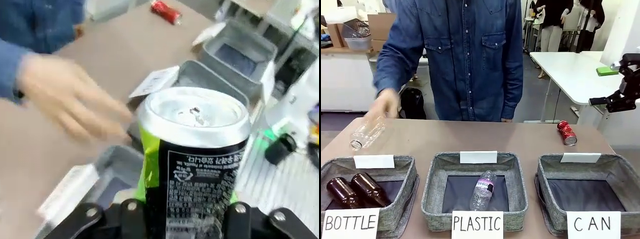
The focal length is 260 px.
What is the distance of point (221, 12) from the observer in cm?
188.1

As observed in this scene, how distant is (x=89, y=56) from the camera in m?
0.762

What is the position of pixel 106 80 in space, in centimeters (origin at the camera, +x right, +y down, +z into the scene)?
(-15.3, -11.0, 72.4)

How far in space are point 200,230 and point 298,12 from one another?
6.848 ft

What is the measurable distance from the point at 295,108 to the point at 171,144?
919mm

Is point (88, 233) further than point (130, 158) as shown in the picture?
No

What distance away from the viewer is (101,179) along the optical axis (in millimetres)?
549

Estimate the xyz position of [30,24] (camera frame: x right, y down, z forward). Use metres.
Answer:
(-0.358, -0.260, 0.616)

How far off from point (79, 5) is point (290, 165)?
3.123ft

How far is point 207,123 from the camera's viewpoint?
9.9cm

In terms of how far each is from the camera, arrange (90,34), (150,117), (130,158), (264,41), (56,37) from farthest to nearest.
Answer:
1. (264,41)
2. (90,34)
3. (56,37)
4. (130,158)
5. (150,117)

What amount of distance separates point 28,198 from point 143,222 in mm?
493

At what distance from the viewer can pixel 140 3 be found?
2.498 metres

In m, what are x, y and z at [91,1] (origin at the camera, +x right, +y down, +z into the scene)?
(-0.639, -1.110, 2.192)

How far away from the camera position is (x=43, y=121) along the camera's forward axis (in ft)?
1.969

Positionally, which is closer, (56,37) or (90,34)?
(56,37)

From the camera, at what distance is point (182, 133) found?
0.090 m

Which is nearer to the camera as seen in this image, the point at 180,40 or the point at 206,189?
the point at 206,189

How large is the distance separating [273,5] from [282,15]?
0.152m

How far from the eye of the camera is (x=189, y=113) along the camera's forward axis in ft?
0.340

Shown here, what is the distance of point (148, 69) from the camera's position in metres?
0.793

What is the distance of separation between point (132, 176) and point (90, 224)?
18.65 inches

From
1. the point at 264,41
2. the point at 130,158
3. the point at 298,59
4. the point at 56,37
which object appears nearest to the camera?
the point at 130,158
